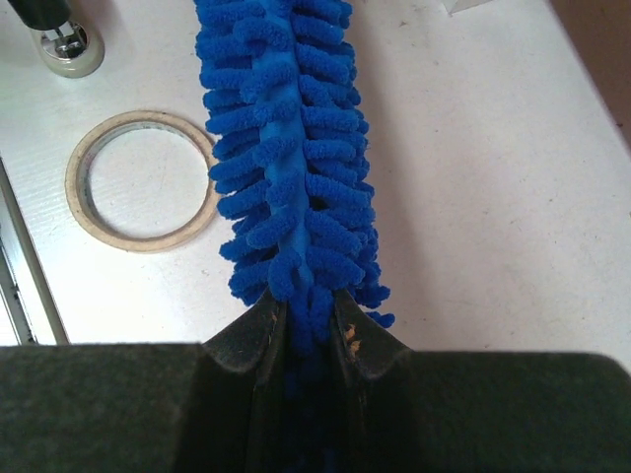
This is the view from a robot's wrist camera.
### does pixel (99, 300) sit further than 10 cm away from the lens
Yes.

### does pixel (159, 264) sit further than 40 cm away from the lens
No.

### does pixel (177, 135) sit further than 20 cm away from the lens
Yes.

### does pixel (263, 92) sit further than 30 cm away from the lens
No.

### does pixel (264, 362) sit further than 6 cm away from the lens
Yes.

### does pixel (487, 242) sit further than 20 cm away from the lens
Yes.

